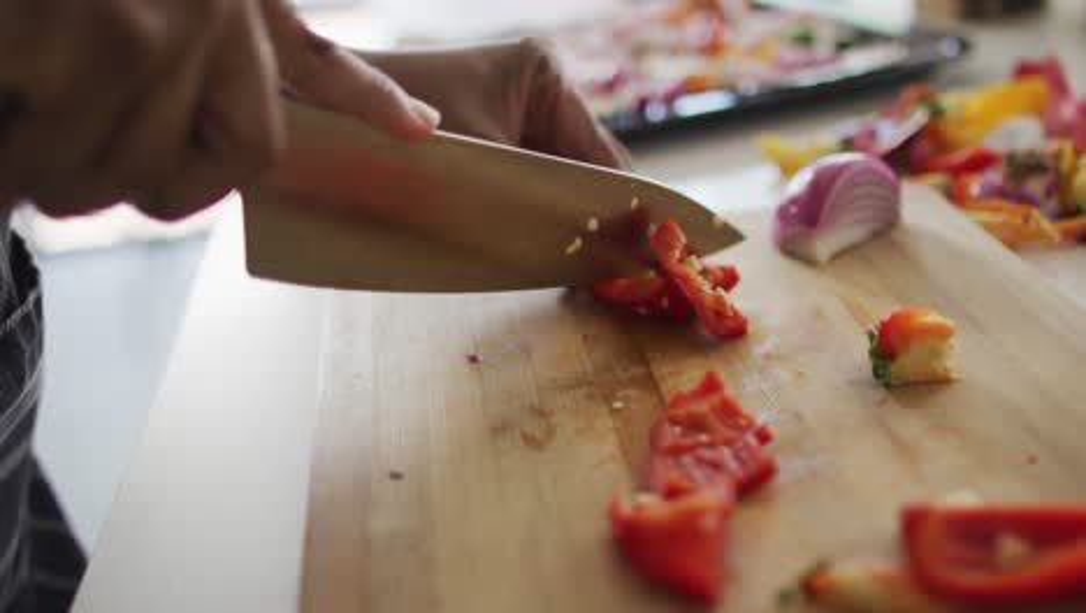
The camera's distance to the chef's knife located at (451, 214) comes out to 66.9 cm.
The camera is separated from the sliced red onion by 74.2 cm.
When the point at (404, 328) and the point at (467, 525) are compared by distance to the camera, the closer is the point at (467, 525).
Looking through the camera, the chopped red pepper piece located at (678, 289) is about 69.3 cm away.
The sliced red onion located at (836, 207) and the chopped red pepper piece located at (678, 289) are 9.3 cm apart.
As the crow flies, the sliced red bell pepper located at (660, 293) to the chef's knife located at (451, 214) is 9.4 cm.
Between the point at (404, 328) and the point at (467, 525), the distance is 14.3 cm.
